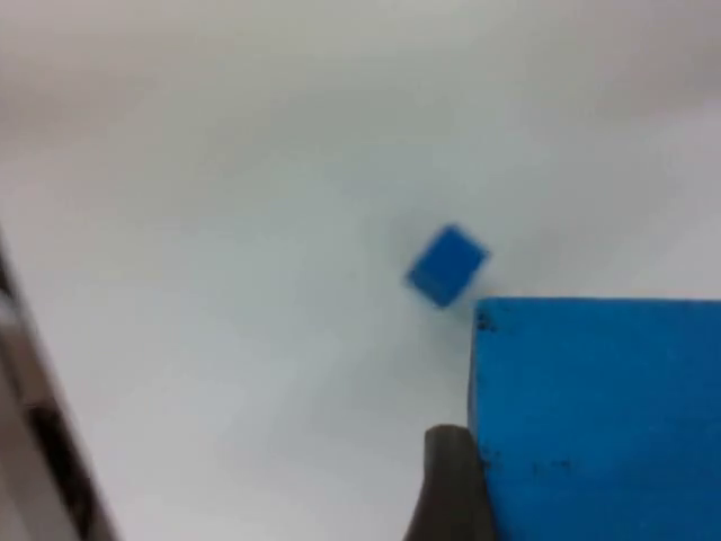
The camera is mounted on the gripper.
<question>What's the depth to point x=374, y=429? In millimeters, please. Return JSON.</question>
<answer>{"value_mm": 345}</answer>
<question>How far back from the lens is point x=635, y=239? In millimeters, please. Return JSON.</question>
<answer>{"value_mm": 400}</answer>
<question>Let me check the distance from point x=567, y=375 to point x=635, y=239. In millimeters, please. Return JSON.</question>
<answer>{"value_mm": 329}</answer>
